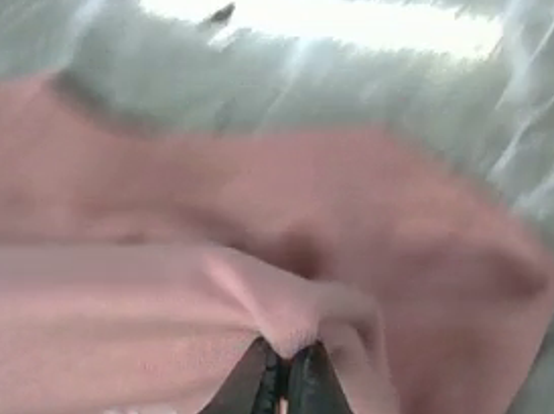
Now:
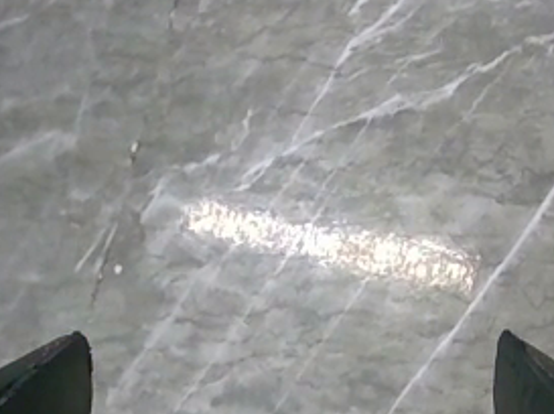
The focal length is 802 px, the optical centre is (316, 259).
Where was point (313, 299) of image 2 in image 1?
out of view
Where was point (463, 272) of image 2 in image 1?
out of view
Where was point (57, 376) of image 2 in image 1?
on the gripper
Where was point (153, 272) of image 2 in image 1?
out of view
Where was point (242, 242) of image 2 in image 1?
out of view
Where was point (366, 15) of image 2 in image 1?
[518, 177]
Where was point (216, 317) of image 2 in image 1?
out of view
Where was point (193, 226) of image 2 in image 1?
out of view
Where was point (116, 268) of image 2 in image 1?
out of view
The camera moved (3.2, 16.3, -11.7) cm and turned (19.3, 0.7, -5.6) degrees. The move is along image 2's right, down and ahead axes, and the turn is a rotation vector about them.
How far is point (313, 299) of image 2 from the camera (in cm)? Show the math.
Same point in image 1: out of view, so can't triangulate
Depth ~ 32.8 cm
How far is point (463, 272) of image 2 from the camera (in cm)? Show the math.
Same point in image 1: out of view, so can't triangulate
Depth ~ 30.8 cm
